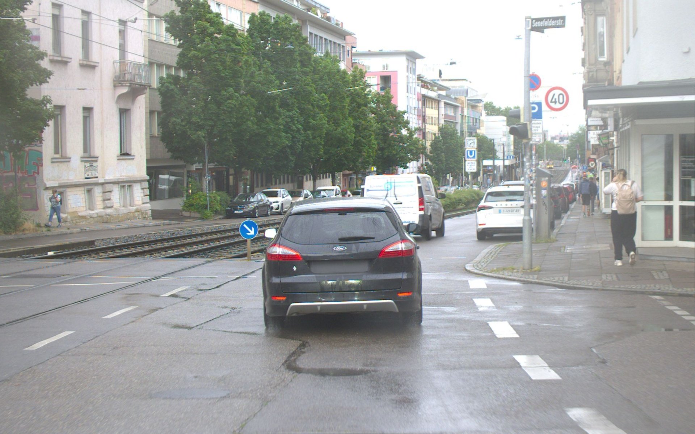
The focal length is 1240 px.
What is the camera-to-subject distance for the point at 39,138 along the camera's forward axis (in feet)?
146

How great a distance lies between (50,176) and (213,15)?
867 inches

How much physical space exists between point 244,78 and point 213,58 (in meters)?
2.56

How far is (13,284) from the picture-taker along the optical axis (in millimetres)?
20246

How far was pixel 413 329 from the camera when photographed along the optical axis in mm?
13917

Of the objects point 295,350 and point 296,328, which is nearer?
point 295,350

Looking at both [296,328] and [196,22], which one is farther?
[196,22]

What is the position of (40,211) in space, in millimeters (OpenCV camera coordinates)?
(-12660, -57, 51515)

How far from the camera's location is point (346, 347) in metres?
12.9

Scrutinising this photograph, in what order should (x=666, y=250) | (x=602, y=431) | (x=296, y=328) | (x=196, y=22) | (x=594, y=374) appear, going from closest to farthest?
(x=602, y=431) → (x=594, y=374) → (x=296, y=328) → (x=666, y=250) → (x=196, y=22)

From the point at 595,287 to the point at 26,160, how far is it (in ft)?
122

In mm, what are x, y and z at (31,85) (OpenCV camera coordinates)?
(-11169, -4501, 44136)

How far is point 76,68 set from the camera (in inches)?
2104

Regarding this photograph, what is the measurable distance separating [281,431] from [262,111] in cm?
6440

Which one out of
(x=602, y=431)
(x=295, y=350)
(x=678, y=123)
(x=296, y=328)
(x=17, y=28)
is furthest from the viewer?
(x=17, y=28)

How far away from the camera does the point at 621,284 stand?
18.8 meters

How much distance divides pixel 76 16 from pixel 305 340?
42.9 meters

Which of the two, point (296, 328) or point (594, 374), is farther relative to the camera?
point (296, 328)

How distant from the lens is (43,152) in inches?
2022

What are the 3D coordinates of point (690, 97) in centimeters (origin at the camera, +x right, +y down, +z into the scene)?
(538, -178, 1930)

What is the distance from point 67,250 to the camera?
1201 inches

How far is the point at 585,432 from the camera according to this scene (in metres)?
8.07

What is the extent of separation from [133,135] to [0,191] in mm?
16079
